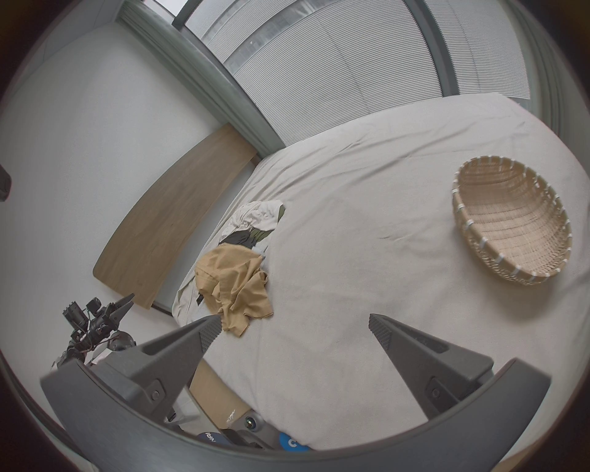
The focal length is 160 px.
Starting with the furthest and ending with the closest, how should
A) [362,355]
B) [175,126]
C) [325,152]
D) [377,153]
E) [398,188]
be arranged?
[175,126]
[325,152]
[377,153]
[398,188]
[362,355]

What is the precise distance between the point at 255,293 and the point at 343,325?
0.225 m

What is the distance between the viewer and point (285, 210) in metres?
0.627

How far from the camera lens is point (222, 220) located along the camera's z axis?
0.956 meters

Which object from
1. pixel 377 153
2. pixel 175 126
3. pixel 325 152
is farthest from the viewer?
pixel 175 126

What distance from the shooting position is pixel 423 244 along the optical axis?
26.4 centimetres

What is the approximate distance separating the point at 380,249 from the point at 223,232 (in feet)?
2.148

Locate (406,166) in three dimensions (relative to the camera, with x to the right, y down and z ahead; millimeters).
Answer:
(343, -211, 398)

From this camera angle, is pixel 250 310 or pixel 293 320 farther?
pixel 250 310

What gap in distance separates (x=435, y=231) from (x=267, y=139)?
4.509 ft

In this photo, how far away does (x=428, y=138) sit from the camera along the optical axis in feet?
1.338

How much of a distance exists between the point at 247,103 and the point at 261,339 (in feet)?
4.863

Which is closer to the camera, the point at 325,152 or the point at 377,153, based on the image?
the point at 377,153

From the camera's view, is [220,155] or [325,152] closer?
[325,152]

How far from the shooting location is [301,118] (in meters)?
1.097

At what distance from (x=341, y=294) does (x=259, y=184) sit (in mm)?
877

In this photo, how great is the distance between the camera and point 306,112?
1.045 m

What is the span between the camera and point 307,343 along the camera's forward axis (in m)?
0.287

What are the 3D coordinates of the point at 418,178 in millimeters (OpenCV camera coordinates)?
(340, -156, 352)

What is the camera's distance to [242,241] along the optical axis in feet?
2.034

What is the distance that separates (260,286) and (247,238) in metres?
0.279

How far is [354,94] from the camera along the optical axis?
0.833 metres

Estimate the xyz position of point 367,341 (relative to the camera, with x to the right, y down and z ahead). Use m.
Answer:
(0.128, 0.181, 0.230)
